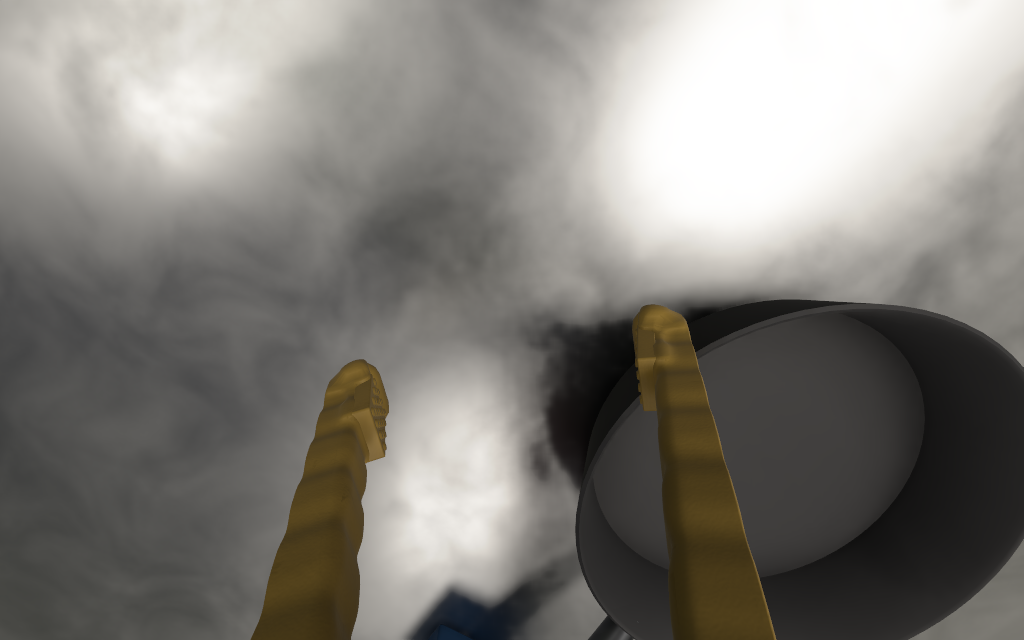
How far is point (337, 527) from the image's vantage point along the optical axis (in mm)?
90

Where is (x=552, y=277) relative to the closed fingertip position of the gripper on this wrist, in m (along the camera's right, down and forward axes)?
(0.020, -0.036, 0.031)

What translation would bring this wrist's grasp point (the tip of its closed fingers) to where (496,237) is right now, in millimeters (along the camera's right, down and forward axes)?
(-5, -53, 26)

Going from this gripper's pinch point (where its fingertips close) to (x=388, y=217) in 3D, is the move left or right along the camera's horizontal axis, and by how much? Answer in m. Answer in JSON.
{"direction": "left", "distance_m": 0.053}

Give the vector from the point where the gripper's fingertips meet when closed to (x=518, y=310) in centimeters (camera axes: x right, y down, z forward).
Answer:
(0.5, -2.1, 3.6)

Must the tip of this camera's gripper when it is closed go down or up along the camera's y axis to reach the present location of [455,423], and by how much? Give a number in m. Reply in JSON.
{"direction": "down", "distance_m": 0.036}

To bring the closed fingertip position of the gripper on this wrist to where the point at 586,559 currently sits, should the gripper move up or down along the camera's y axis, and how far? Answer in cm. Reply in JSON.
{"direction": "down", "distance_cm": 8.8}

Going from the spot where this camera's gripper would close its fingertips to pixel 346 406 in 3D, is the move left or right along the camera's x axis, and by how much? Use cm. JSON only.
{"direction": "left", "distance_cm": 5.0}

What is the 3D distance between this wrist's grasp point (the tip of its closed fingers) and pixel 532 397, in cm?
5.5

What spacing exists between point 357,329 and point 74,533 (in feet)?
0.668

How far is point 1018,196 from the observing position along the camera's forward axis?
195 millimetres

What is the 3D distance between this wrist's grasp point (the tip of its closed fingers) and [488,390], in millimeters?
52

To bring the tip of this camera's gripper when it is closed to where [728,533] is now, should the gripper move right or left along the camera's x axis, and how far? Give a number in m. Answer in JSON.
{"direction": "right", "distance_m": 0.036}

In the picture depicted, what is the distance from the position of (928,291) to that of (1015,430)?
0.065 m

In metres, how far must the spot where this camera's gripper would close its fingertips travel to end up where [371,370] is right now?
0.051

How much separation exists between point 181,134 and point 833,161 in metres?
0.275

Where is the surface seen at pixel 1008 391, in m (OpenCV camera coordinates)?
(0.191, 0.027, 0.171)

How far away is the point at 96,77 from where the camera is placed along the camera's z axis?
179 millimetres

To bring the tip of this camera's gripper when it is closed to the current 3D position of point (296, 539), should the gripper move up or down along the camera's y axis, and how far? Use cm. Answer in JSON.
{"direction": "down", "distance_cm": 2.7}

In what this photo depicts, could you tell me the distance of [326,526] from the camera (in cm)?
9.0
